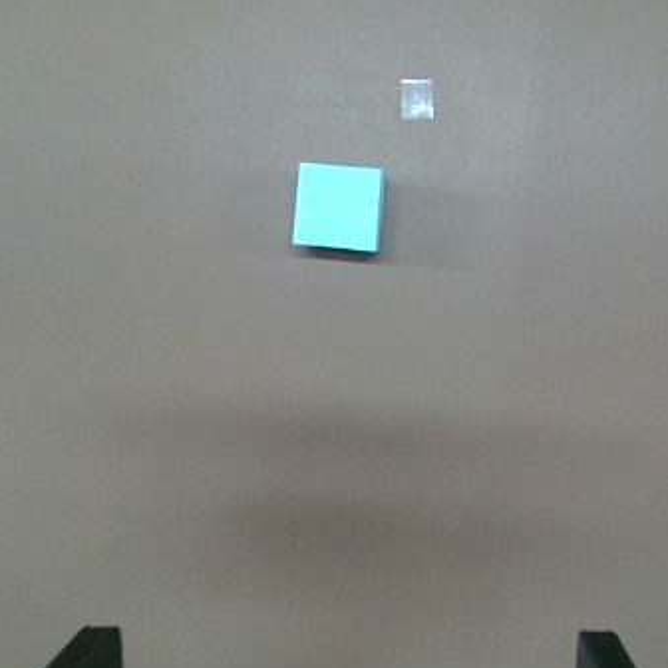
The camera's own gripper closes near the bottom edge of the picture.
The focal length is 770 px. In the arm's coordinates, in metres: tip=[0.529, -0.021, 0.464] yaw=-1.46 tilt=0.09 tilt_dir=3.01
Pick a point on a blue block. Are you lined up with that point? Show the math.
Blue block: at (338, 207)
Spot straight below the gripper: (401, 330)
Offset right in the image ≈ -0.042 m
Offset up in the image ≈ 0.098 m
Image right, in the arm's axes = (cos(yaw), sin(yaw)) = (cos(-1.46), sin(-1.46)) = (0.111, -0.994)
Image up, in the arm's axes = (-sin(yaw), cos(yaw)) = (0.994, 0.111)
Move = offset right · image right + offset up · image up = -0.042 · (0.111, -0.994) + 0.098 · (0.994, 0.111) = (0.093, 0.053) m
New position = tip + move = (0.529, -0.021) + (0.093, 0.053) = (0.622, 0.032) m
Distance to move = √(0.093² + 0.053²) = 0.107 m
Lined up (within 0.02 m)? 0.107 ≥ 0.02, so no
